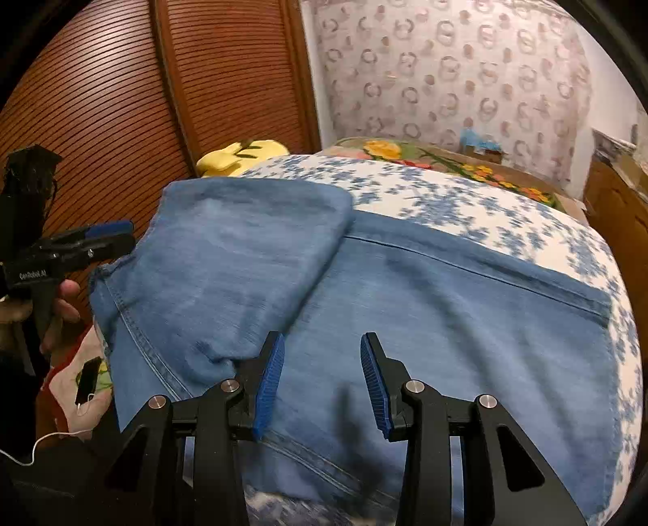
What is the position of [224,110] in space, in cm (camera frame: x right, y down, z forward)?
(-34.9, -60.1, 72.5)

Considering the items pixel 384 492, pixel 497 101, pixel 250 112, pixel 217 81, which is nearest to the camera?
pixel 384 492

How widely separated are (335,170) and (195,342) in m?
0.316

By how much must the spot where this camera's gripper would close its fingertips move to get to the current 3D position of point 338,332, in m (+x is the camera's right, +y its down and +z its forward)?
(0.010, 0.001, 0.046)

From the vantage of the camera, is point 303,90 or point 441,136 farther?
point 441,136

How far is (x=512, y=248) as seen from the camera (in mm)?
208

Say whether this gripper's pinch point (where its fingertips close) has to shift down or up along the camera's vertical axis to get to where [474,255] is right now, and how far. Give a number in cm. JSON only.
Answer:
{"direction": "up", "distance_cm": 5.7}

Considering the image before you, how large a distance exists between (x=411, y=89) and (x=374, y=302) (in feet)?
6.628

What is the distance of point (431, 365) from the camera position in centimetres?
14.6

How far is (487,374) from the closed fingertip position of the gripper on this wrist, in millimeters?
108

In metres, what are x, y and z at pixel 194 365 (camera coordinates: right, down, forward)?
(-0.075, 0.052, 0.132)

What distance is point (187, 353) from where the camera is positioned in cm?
13.7

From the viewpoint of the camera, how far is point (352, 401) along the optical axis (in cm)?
13.6

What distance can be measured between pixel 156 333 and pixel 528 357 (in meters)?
0.262

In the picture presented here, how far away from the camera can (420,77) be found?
1.355m

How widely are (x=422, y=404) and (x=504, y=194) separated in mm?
350

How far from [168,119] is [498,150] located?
2.033m

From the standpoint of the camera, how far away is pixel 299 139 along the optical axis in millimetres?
1134

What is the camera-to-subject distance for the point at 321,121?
78.20 inches

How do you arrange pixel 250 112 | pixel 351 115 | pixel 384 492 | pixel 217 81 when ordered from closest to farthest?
pixel 384 492, pixel 217 81, pixel 250 112, pixel 351 115

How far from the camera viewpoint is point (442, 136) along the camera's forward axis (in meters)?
1.595

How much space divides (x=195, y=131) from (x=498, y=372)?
3.029 feet

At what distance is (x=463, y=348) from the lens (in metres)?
0.149

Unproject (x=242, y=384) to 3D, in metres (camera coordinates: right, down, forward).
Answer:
(-0.027, 0.036, 0.079)

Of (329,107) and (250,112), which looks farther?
(329,107)

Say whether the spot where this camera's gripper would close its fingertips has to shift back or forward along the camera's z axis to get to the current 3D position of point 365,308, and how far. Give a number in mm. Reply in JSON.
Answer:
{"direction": "forward", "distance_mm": 59}

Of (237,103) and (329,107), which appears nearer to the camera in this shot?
(237,103)
